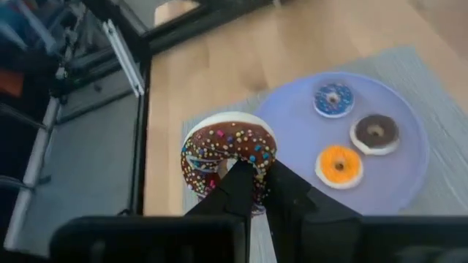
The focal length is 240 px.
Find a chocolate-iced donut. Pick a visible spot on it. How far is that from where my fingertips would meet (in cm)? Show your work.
Where the fingertips would meet: at (256, 171), depth ~ 10.9 cm
Chocolate-iced donut: at (374, 134), depth ~ 27.4 cm
Ahead = object depth - fingertip depth = 27.4 - 10.9 = 16.5 cm
Right of the fingertips ~ 15.4 cm
Down from the fingertips ~ -1.5 cm
Straight-line distance = sqrt(ahead**2 + right**2 + down**2) = sqrt(16.5**2 + 15.4**2 + (-1.5)**2) = 22.6 cm
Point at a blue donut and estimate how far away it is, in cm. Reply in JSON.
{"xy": [333, 101], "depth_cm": 31.1}
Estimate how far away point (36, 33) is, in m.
1.600
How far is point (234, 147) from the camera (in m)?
0.101
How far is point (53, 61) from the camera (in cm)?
181.4
